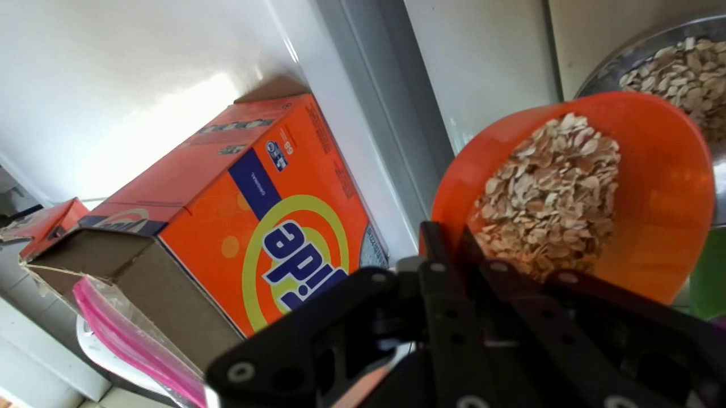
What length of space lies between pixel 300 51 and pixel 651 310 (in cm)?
30.6

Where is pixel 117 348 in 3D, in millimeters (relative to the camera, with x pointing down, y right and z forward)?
(84, -146, 244)

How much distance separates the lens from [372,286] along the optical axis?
115 millimetres

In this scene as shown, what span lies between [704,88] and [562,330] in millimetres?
224

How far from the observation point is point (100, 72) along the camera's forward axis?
18.21 inches

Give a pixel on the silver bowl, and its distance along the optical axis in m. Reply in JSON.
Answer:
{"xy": [607, 76], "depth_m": 0.219}

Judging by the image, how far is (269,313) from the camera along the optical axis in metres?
0.33

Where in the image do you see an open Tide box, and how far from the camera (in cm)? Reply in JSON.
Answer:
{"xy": [284, 221], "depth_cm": 33.9}

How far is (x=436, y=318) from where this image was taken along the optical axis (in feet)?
0.31

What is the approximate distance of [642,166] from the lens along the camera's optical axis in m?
0.19

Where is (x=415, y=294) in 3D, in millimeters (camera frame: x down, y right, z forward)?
(26, 14, 122)

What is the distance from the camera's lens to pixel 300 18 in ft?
1.05

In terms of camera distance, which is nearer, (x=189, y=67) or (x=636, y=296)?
(x=636, y=296)

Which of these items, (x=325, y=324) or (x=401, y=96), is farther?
(x=401, y=96)

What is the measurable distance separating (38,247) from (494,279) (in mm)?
302

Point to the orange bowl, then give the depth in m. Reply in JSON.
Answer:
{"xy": [668, 187], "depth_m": 0.186}

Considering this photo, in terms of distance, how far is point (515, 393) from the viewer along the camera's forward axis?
8.2 cm

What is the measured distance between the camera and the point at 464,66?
293 millimetres

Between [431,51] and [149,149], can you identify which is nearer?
[431,51]
